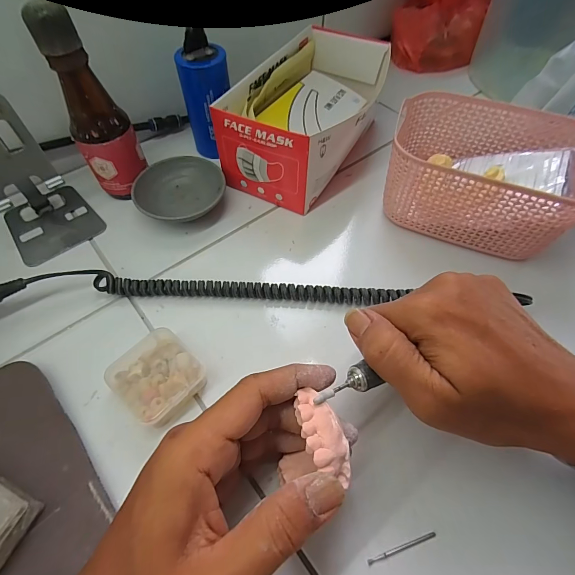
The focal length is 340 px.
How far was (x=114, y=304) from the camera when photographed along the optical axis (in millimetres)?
296

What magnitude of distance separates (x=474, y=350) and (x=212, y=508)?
0.15m

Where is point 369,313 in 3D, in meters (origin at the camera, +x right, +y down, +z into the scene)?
(0.050, 0.016, 0.207)

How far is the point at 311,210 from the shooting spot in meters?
0.36

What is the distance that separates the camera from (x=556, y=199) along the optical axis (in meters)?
0.25

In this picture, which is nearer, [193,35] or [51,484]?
[51,484]

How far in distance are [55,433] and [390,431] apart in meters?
0.23

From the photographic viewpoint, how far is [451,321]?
183 mm

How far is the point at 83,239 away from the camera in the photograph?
33.4cm

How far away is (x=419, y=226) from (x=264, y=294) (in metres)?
0.16

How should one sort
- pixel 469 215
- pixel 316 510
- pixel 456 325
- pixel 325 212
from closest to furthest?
pixel 316 510, pixel 456 325, pixel 469 215, pixel 325 212

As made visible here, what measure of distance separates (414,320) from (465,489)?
4.93 inches

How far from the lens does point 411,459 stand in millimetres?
230

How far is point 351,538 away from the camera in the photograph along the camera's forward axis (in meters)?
0.21

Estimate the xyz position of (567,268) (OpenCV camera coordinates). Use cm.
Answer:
(26.0, -1.7, 31.5)

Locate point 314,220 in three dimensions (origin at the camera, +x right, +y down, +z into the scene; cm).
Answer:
(2.7, -6.8, 35.0)

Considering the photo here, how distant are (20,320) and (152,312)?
4.31 inches

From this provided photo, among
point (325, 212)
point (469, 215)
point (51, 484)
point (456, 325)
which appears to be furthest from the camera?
point (325, 212)

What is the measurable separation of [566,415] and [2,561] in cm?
32.2

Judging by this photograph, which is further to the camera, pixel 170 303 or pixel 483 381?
pixel 170 303

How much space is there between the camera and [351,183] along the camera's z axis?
0.38m

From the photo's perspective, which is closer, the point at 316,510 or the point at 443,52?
the point at 316,510

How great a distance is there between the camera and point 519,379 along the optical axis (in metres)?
0.17
